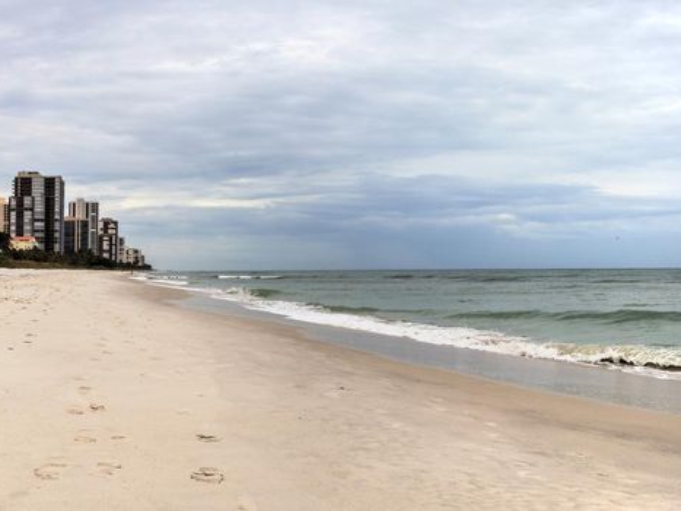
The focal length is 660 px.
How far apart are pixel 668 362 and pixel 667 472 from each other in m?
8.21

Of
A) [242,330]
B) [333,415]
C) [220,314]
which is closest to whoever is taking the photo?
[333,415]

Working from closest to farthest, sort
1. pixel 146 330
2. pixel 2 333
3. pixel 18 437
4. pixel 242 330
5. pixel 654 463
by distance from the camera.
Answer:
pixel 18 437 < pixel 654 463 < pixel 2 333 < pixel 146 330 < pixel 242 330

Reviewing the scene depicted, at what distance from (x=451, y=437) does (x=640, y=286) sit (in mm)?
56972

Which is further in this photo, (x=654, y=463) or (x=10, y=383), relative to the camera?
(x=10, y=383)

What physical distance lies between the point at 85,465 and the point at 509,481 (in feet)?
9.16

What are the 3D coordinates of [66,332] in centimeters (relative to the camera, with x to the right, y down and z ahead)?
(-515, 144, 1188)

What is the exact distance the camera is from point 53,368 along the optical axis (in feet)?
25.1

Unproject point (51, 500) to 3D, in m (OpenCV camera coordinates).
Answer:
(-1.54, 1.30, 3.36)

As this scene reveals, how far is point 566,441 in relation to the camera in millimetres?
6023

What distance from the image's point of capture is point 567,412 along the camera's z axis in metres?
7.75

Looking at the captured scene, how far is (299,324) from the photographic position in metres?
20.1

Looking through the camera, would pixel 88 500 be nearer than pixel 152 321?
Yes

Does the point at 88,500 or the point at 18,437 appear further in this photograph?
the point at 18,437

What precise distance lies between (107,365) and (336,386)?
9.78 ft

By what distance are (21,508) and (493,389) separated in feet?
23.6

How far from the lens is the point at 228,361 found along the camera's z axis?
9.96m

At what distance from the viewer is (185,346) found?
11.3 meters

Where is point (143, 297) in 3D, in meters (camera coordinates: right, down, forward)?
(-10.03, 2.12, 32.56)

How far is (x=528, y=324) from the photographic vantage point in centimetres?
2118

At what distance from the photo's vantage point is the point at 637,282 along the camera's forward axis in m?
71.4

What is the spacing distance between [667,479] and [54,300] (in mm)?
21569

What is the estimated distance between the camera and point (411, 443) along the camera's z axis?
5.47 meters
